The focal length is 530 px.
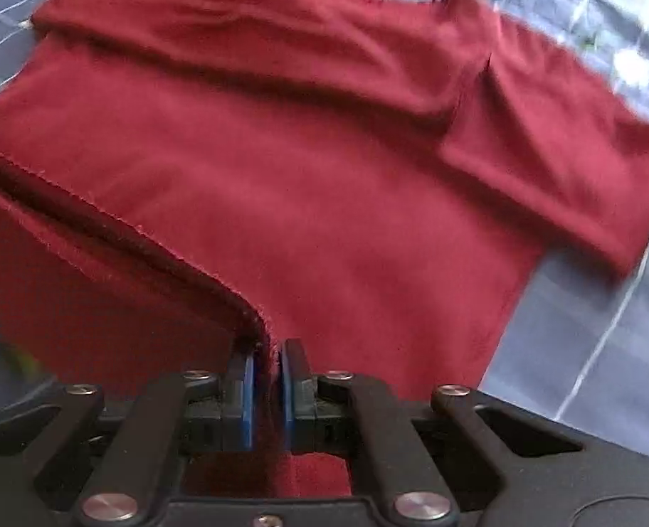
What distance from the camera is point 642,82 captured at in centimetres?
40.0

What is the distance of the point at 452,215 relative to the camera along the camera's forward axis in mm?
303

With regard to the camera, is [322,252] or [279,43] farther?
[279,43]

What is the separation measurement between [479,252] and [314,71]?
0.557 ft

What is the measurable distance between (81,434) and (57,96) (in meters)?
0.353

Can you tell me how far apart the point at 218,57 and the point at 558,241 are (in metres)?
0.271

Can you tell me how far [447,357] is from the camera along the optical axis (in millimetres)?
251

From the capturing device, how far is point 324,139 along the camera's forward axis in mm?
332

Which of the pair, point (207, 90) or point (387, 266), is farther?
point (207, 90)

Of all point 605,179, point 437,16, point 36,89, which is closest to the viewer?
point 605,179

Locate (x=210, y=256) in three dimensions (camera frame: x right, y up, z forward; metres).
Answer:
(-0.060, 0.004, 0.279)

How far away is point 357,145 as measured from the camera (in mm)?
329

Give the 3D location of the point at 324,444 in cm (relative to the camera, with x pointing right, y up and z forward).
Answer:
(0.0, -3.5, 9.9)

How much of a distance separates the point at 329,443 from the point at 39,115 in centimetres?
34.6

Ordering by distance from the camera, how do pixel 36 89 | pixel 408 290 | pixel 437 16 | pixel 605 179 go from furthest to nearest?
pixel 437 16, pixel 36 89, pixel 605 179, pixel 408 290

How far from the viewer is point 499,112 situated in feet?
1.112

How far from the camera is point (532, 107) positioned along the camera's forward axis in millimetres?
346

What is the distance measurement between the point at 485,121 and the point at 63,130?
11.49 inches

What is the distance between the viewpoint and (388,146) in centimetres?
33.1

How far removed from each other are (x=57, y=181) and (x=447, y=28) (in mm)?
328

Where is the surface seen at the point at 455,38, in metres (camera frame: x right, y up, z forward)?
(0.110, 0.180, 0.397)

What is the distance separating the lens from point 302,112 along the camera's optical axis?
1.141ft

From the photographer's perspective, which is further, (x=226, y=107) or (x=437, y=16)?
(x=437, y=16)
